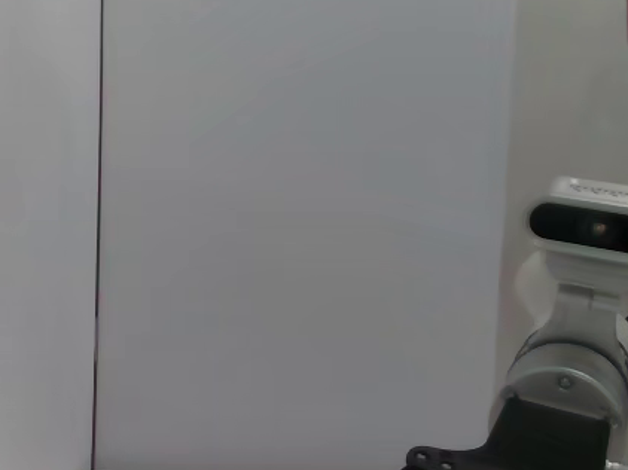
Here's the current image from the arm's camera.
Prompt: How much extra distance from the camera does point column 549, row 88 have compared with point column 490, row 161? No need to be exact. Reply in plain English.
Response: Point column 549, row 88 is farther by 88 cm.

Prompt: Could you estimate how far point column 274, row 381 is from the camera? No need to be exact. Reply in plain English.
Response: That's 86 cm.

Prompt: In this picture, how far from the camera is point column 365, row 2? No need to be exact. Reply in plain English.
Response: It's roughly 83 cm from the lens.

Prompt: depth of point column 136, row 171
No need to be exact. Reply in plain English.
Response: Around 87 cm.

Prompt: Judging from the image, how far is point column 277, row 159 from point column 274, row 381? No need to be exact. Reply in plain English.
Response: That's roughly 21 cm.

Prompt: Point column 277, row 159 is how far from the camera? No need to be exact. Reply in plain English.
Response: About 85 cm from the camera.

